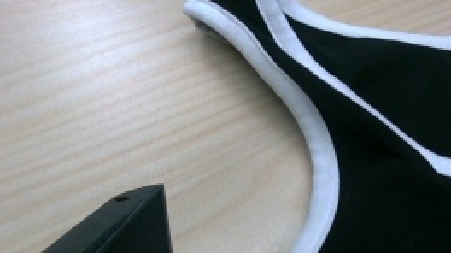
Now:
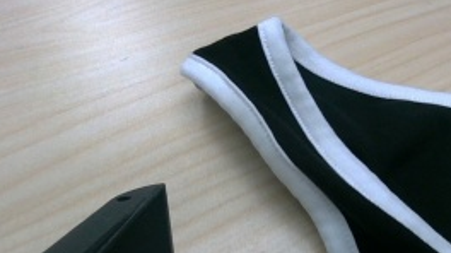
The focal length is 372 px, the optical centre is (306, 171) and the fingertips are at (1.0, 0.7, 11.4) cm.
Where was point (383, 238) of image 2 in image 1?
[355, 125]
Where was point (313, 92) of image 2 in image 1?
[295, 30]
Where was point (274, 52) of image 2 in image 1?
out of view
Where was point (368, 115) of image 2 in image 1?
[341, 47]
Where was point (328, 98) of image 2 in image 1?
[308, 35]
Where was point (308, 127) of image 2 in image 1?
[291, 52]
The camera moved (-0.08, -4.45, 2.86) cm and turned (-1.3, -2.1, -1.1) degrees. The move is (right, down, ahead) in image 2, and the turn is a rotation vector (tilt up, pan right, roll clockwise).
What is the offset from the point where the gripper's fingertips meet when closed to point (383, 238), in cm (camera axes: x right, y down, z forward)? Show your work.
Match in image 1: (355, 125)
Lens distortion: small
Corrected for the turn = (355, 125) rotated by (1.3, 2.1, 1.1) degrees = (370, 117)
Parallax in y = 117 - 238 = -121 px
Pixels from centre = 117 - 171 = -54 px
Depth = (focal length · move down - pixels from centre · move ahead) / parallax = (372 · (-4.45) - (-54) · 2.86) / (-121) = (-1655.4 - (-154.44)) / (-121) = -1500.96 / (-121) = 12.4 cm
Right of the camera = (x - centre x) · depth / focal length = (383 - 306) · 12.4 / 372 = 2.6 cm
Down from the camera = (y - centre y) · depth / focal length = (238 - 171) · 12.4 / 372 = 2.2 cm
Offset = (right, down, depth) - fingertips = (2.6, 2.2, 12.4) - (1.0, 0.7, 11.4) = (1.6, 1.5, 1.0) cm
Would closing now pinch that exact spot? maybe
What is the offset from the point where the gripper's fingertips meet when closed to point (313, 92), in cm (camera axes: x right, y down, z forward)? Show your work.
Match in image 1: (295, 30)
Lens distortion: small
Corrected for the turn = (295, 30) rotated by (1.3, 2.1, 1.1) degrees = (311, 20)
Parallax in y = 20 - 92 = -72 px
Pixels from centre = 20 - 171 = -151 px
Depth = (focal length · move down - pixels from centre · move ahead) / parallax = (372 · (-4.45) - (-151) · 2.86) / (-72) = (-1655.4 - (-431.86)) / (-72) = -1223.54 / (-72) = 17.0 cm
Right of the camera = (x - centre x) · depth / focal length = (313 - 306) · 17.0 / 372 = 0.3 cm
Down from the camera = (y - centre y) · depth / focal length = (92 - 171) · 17.0 / 372 = -3.6 cm
Offset = (right, down, depth) - fingertips = (0.3, -3.6, 17.0) - (1.0, 0.7, 11.4) = (-0.7, -4.3, 5.6) cm
Would closing now pinch that exact spot? no
